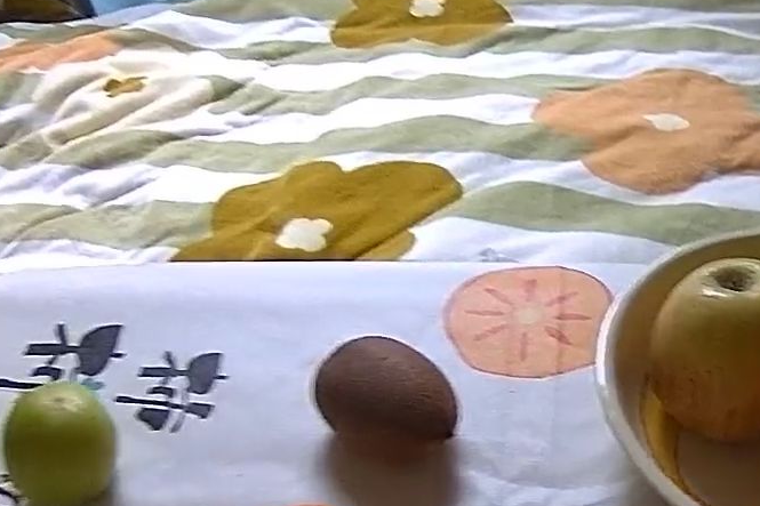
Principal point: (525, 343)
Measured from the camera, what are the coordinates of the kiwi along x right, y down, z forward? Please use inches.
-1.9, 0.6, 13.0
